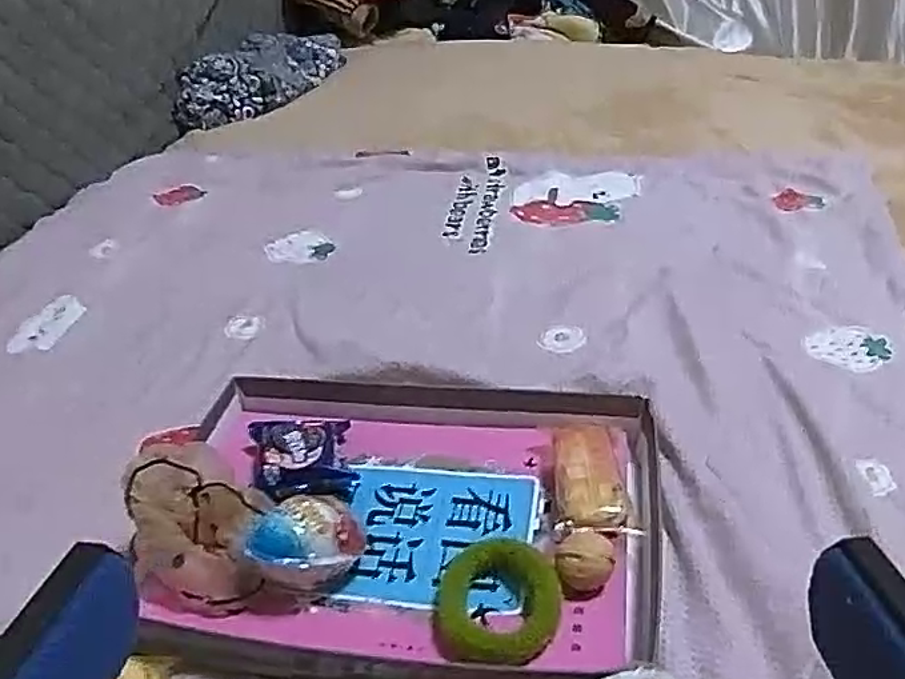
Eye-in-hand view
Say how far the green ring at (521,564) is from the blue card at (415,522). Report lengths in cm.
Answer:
Around 8.6 cm
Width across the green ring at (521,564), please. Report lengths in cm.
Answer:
Around 6.8 cm
